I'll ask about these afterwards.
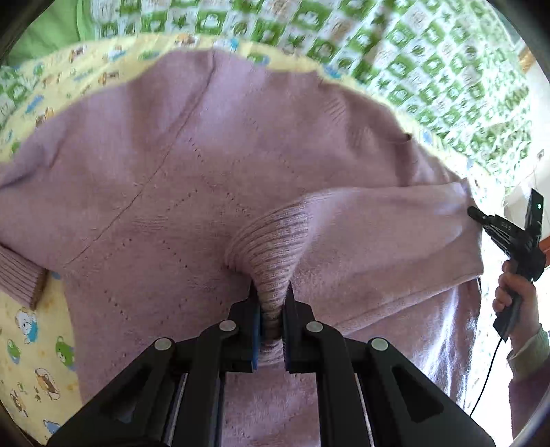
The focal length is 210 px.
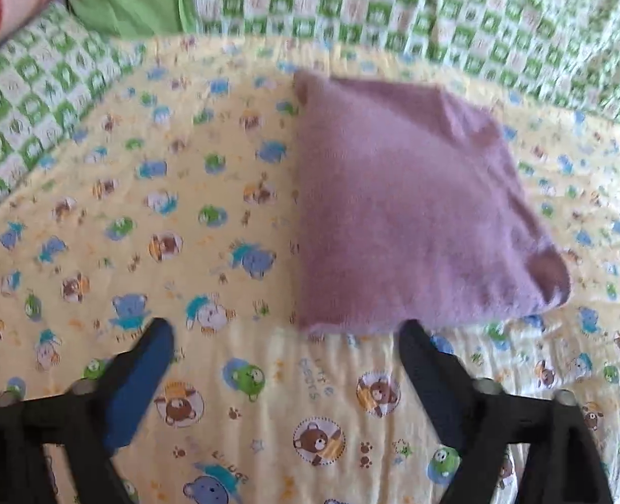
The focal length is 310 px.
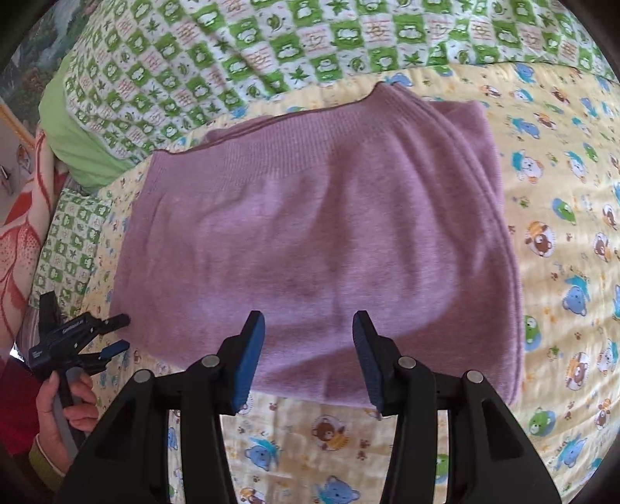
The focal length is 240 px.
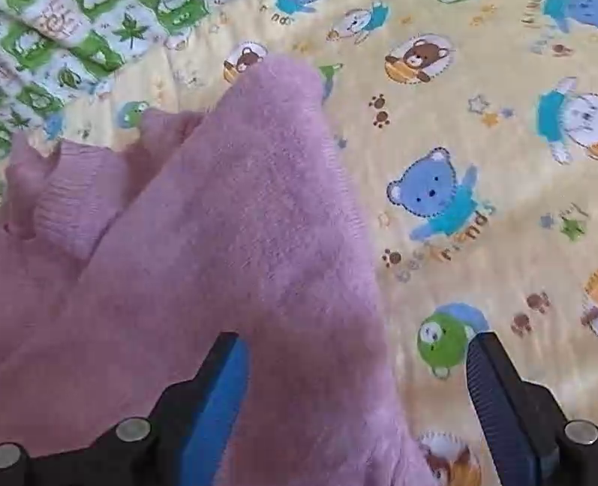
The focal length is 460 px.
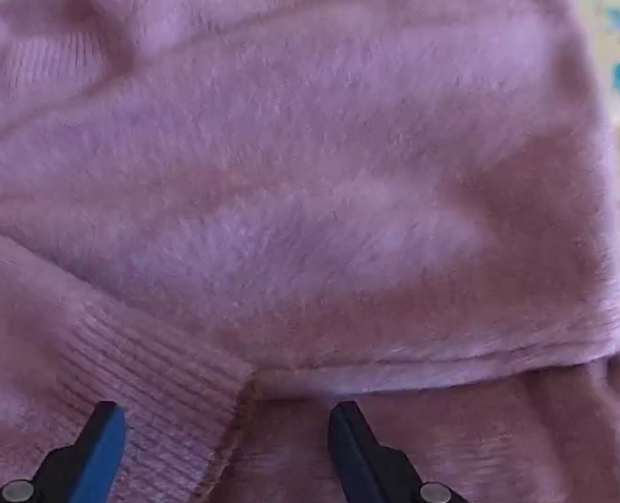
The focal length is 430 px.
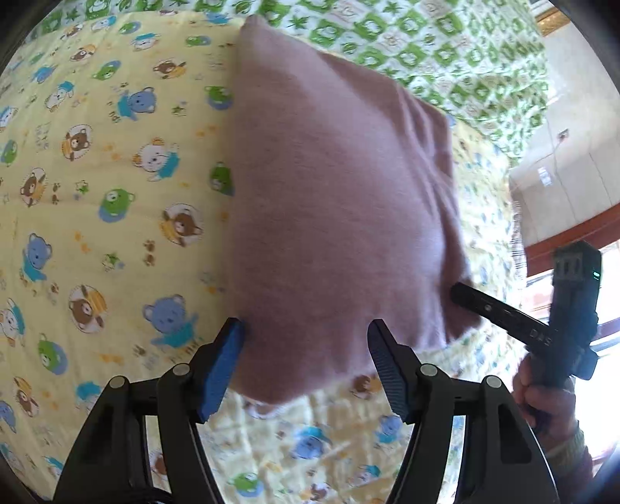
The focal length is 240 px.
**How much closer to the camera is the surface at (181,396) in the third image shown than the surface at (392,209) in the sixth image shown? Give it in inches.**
3.5 in

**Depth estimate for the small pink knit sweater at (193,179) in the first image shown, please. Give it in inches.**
5.4 in

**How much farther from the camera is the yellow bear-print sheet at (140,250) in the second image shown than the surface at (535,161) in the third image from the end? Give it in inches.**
3.4 in

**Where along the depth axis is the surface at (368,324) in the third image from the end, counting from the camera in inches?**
5.8 in

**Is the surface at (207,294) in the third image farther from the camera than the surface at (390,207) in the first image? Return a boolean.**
true

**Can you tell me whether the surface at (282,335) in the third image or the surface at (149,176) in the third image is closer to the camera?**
the surface at (282,335) in the third image

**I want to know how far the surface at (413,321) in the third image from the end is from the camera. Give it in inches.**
6.5 in

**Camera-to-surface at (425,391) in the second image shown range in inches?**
3.3 in

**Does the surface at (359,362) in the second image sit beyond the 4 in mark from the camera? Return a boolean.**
true

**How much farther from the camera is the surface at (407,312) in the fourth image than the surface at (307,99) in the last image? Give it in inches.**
1.3 in

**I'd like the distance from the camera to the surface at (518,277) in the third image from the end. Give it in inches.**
5.7 in

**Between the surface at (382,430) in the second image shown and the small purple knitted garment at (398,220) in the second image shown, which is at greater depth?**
the small purple knitted garment at (398,220) in the second image shown

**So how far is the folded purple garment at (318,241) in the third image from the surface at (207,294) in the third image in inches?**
4.4 in

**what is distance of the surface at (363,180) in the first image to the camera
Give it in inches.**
6.7 in

